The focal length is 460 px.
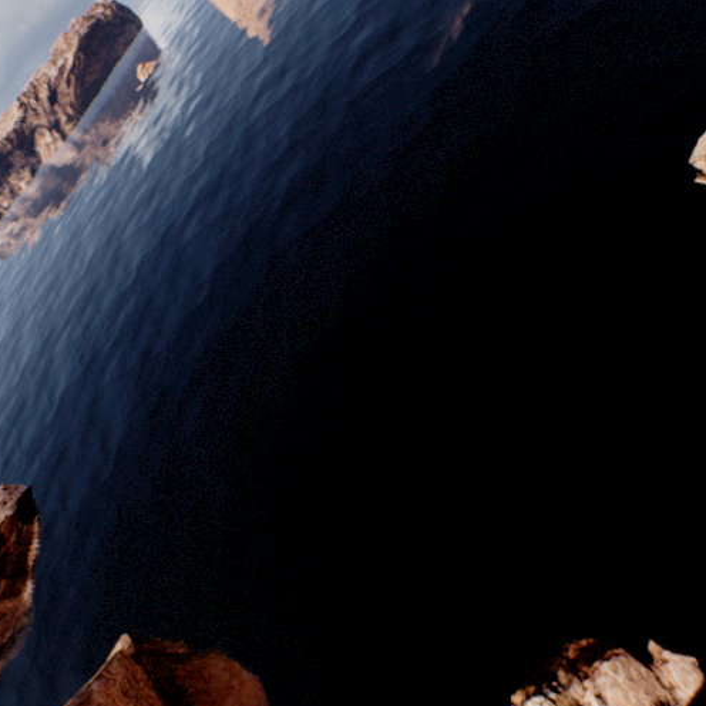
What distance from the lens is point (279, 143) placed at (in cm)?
5351

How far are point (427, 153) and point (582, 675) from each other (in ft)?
114

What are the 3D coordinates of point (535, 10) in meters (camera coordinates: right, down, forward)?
(15.25, -28.82, 36.83)

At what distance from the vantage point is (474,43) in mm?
39683

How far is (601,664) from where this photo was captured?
1795cm

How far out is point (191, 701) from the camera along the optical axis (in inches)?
1146

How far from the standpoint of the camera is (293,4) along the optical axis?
2799 inches

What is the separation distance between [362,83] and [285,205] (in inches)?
641

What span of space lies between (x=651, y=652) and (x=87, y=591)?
4084cm

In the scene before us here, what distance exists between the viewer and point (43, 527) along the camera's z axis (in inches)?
1885

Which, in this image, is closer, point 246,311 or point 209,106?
point 246,311

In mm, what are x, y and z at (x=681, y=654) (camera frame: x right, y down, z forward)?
(12014, 10934, 17698)

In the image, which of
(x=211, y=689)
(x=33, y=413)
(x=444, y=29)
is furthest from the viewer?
(x=33, y=413)

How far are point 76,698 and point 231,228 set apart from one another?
4223 centimetres

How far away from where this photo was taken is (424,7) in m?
47.2

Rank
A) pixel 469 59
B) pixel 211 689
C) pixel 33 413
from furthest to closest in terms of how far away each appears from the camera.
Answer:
pixel 33 413 → pixel 469 59 → pixel 211 689

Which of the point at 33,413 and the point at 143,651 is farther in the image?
the point at 33,413

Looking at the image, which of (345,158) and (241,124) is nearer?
(345,158)

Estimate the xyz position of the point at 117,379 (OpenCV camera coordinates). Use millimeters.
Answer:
(-27222, 2737, 52093)

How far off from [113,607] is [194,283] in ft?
103

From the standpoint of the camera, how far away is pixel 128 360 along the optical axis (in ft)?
172

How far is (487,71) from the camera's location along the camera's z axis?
37157mm

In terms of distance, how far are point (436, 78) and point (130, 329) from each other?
145 feet
